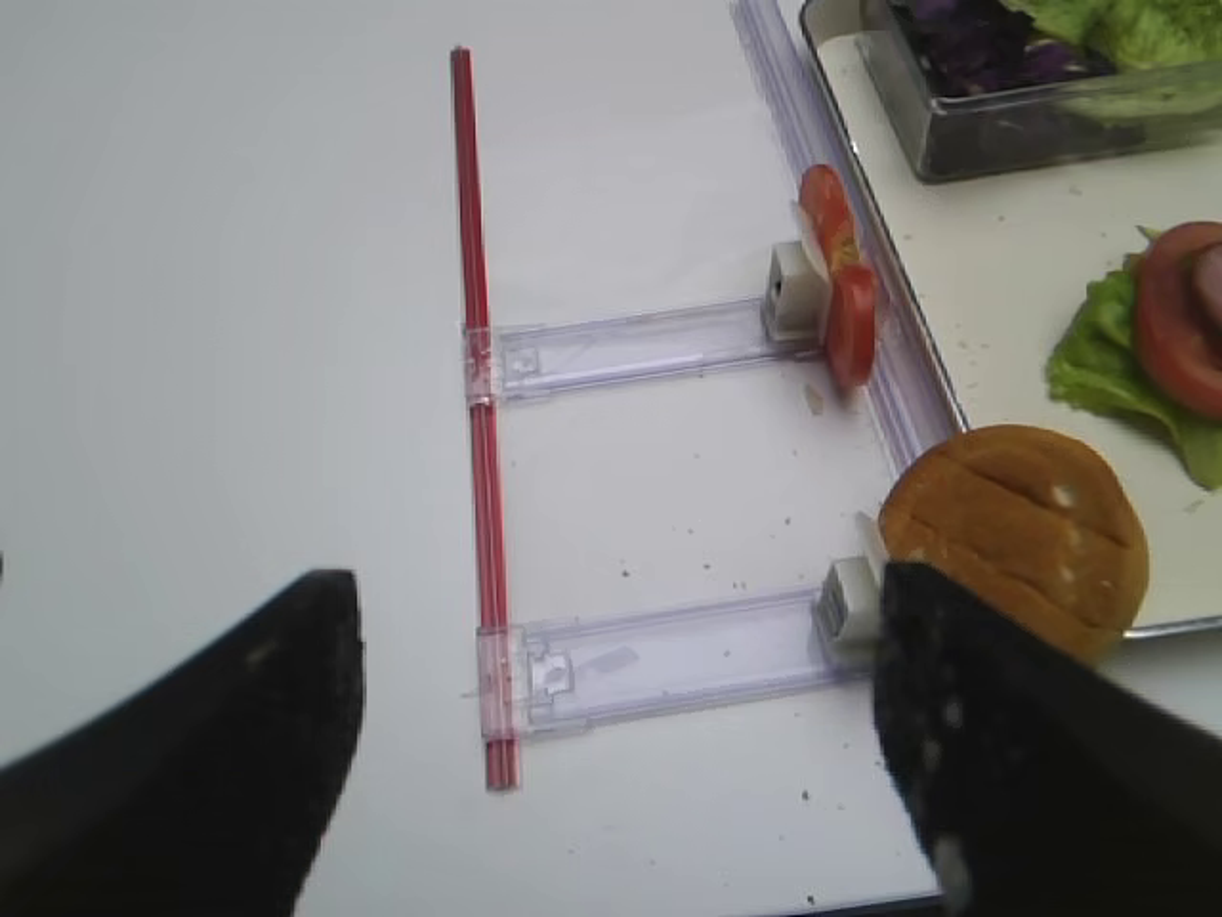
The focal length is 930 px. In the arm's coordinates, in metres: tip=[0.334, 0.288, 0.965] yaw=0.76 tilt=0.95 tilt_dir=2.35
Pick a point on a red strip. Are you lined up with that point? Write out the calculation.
Red strip: pixel (485, 467)
Spot straight below the gripper: (632, 866)
Error right in the picture ≈ -0.056 m
Error up in the picture ≈ 0.147 m
Picture right, in the arm's axes = (cos(yaw), sin(yaw)) = (cos(0.76), sin(0.76)) = (0.725, 0.689)
Picture up, in the arm's axes = (-sin(yaw), cos(yaw)) = (-0.689, 0.725)
Move = error right × picture right + error up × picture up = -0.056 × (0.725, 0.689) + 0.147 × (-0.689, 0.725) = (-0.142, 0.068) m
Goal = tip + move = (0.334, 0.288) + (-0.142, 0.068) = (0.192, 0.356) m
Length of the move = √((-0.142)² + 0.068²) = 0.157 m
Lined up (within 0.02 m)? 0.157 ≥ 0.02, so no
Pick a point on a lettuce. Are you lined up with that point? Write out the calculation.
Lettuce: pixel (1093, 371)
Spot straight below the gripper: (632, 866)
Error right in the picture ≈ 0.186 m
Error up in the picture ≈ 0.171 m
Picture right, in the arm's axes = (cos(yaw), sin(yaw)) = (cos(0.76), sin(0.76)) = (0.725, 0.689)
Picture up, in the arm's axes = (-sin(yaw), cos(yaw)) = (-0.689, 0.725)
Move = error right × picture right + error up × picture up = 0.186 × (0.725, 0.689) + 0.171 × (-0.689, 0.725) = (0.017, 0.252) m
Goal = tip + move = (0.334, 0.288) + (0.017, 0.252) = (0.351, 0.540) m
Length of the move = √(0.017² + 0.252²) = 0.253 m
Lined up (within 0.02 m)? 0.253 ≥ 0.02, so no
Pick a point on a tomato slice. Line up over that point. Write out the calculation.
Tomato slice: pixel (1177, 339)
Spot straight below the gripper: (632, 866)
Error right in the picture ≈ 0.205 m
Error up in the picture ≈ 0.166 m
Picture right, in the arm's axes = (cos(yaw), sin(yaw)) = (cos(0.76), sin(0.76)) = (0.725, 0.689)
Picture up, in the arm's axes = (-sin(yaw), cos(yaw)) = (-0.689, 0.725)
Move = error right × picture right + error up × picture up = 0.205 × (0.725, 0.689) + 0.166 × (-0.689, 0.725) = (0.034, 0.262) m
Goal = tip + move = (0.334, 0.288) + (0.034, 0.262) = (0.368, 0.550) m
Length of the move = √(0.034² + 0.262²) = 0.264 m
Lined up to begin with (within 0.02 m)? 0.264 ≥ 0.02, so no
